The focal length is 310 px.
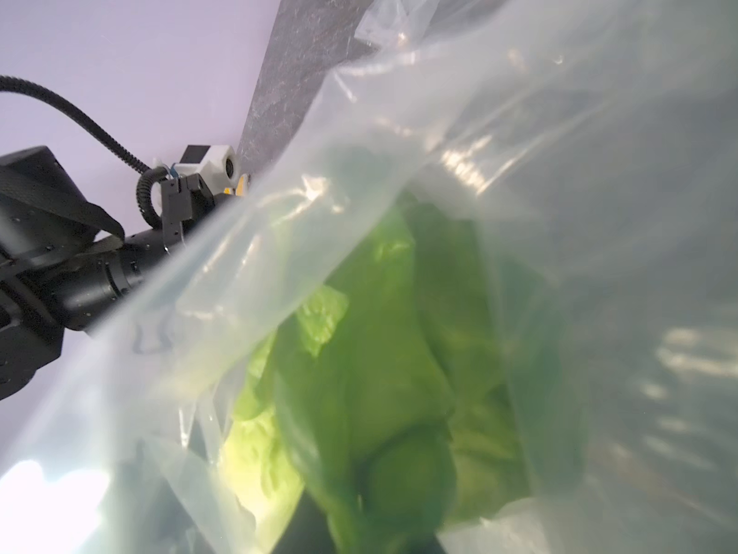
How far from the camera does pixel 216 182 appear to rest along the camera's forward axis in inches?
10.09

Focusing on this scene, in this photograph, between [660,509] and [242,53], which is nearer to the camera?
[660,509]

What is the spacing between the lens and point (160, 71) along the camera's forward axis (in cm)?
45.1

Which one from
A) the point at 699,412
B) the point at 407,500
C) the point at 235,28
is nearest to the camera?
the point at 407,500

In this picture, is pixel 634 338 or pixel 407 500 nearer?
pixel 407 500

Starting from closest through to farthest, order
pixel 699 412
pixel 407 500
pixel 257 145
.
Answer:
pixel 407 500, pixel 699 412, pixel 257 145

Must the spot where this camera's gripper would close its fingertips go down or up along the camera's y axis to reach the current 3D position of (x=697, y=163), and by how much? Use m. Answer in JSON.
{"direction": "up", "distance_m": 0.093}

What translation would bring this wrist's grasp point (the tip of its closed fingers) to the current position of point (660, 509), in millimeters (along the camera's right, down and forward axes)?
(119, 37, 34)

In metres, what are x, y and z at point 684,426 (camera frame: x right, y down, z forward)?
(0.123, 0.054, 0.129)

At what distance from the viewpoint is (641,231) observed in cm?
14.4

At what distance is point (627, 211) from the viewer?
0.149 m

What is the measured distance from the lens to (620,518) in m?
0.138

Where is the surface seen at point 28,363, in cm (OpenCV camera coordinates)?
(-22.8, 5.3, 19.7)

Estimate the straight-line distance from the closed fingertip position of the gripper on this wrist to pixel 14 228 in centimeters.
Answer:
22.7

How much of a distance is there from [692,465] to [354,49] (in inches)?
14.38

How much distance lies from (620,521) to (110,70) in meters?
0.663

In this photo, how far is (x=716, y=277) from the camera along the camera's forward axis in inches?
5.03

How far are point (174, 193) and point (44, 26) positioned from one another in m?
0.392

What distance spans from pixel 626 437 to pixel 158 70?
640 mm

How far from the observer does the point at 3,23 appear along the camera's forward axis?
346mm

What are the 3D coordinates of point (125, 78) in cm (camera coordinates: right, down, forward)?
(-35.8, -27.1, 42.8)

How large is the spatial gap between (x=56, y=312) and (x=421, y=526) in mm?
266

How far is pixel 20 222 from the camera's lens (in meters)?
0.170

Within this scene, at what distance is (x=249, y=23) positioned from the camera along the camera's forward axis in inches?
19.74

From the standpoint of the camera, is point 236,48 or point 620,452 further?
point 236,48

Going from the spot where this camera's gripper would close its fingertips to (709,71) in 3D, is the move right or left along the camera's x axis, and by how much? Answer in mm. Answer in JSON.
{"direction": "right", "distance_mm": 148}

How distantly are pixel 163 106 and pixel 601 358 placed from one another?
60.7 cm
